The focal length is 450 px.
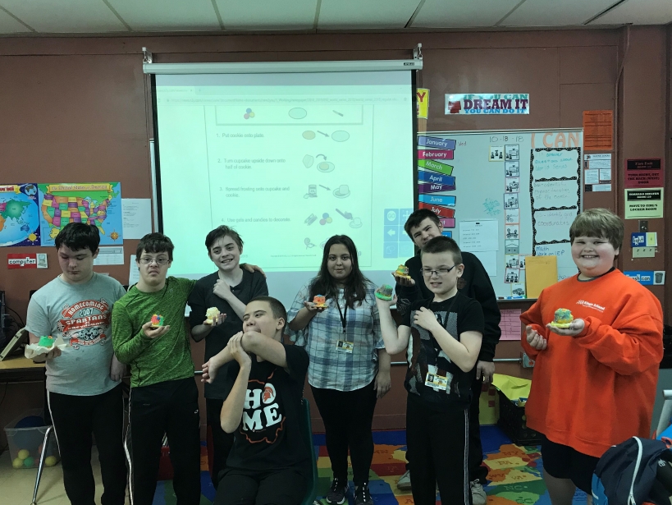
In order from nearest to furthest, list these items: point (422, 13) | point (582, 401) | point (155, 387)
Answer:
point (582, 401)
point (155, 387)
point (422, 13)

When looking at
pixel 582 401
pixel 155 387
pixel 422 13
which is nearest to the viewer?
pixel 582 401

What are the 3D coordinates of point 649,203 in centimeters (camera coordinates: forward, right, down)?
(355, 248, -39)

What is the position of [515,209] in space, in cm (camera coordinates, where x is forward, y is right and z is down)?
(351, 141, -33)

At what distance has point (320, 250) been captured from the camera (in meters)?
3.40

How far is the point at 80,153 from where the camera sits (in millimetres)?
3376

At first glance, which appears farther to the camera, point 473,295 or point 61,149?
point 61,149

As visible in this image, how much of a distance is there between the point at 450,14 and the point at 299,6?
1.08m

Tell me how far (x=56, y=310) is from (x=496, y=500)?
2.62m

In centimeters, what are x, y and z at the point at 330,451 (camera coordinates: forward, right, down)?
(247, -3, 110)

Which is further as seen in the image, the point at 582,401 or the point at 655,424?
the point at 655,424

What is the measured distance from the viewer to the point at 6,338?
3.25 metres

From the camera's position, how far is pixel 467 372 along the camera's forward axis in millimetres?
1807

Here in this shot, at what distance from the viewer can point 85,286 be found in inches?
91.2

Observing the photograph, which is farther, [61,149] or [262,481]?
[61,149]

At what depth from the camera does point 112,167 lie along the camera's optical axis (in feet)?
11.1

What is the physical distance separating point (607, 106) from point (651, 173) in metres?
0.63

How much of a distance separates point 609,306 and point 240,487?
158 cm

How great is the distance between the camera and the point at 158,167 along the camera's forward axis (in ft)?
10.8

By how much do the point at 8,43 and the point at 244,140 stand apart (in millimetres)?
1894

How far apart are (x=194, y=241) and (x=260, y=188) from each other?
2.07 feet

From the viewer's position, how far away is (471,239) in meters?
3.50

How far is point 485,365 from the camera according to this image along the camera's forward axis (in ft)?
7.54
